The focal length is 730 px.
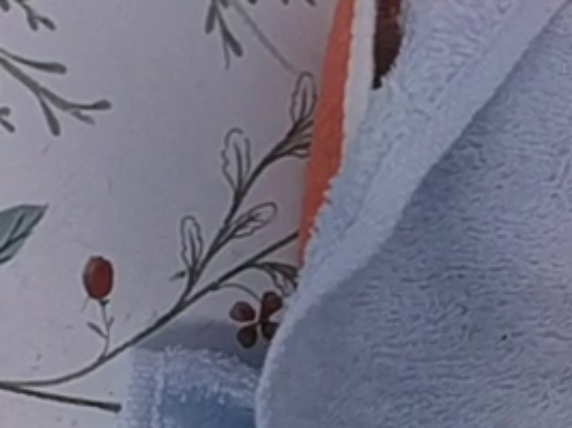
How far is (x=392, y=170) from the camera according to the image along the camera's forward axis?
0.10m

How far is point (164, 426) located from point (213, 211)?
40mm

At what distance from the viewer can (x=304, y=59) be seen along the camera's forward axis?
0.13 m

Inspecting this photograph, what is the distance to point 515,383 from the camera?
118 millimetres

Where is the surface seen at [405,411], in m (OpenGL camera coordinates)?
(0.018, -0.031, -0.111)

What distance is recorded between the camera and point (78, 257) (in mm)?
127

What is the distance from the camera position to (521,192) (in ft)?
0.42

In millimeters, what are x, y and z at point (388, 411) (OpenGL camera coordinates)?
(15, -31, -111)

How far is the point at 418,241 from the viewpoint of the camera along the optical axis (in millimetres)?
123

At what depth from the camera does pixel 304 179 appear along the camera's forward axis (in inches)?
5.45

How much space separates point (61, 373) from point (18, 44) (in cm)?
6.0

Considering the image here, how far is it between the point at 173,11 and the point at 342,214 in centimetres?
4.7

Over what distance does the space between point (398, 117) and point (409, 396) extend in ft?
0.14

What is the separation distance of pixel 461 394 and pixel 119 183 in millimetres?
68

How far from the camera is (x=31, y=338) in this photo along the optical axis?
12.8 cm

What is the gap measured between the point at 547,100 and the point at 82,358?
9.9 centimetres

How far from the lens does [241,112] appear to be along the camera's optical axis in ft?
0.43

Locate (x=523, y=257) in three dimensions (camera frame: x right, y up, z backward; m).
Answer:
(0.042, -0.008, -0.126)
